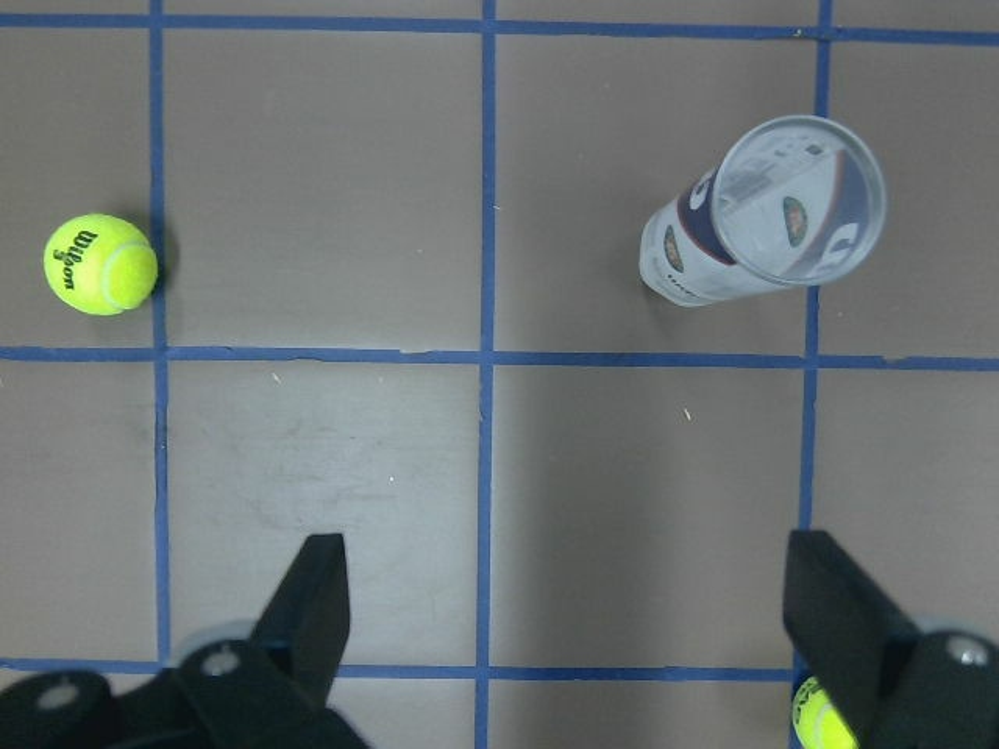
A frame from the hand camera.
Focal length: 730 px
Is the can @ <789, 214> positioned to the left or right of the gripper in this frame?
right

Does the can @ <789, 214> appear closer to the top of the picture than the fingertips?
yes

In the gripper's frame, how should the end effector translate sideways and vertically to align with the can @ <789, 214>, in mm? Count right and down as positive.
125, -73

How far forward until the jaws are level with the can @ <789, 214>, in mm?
237

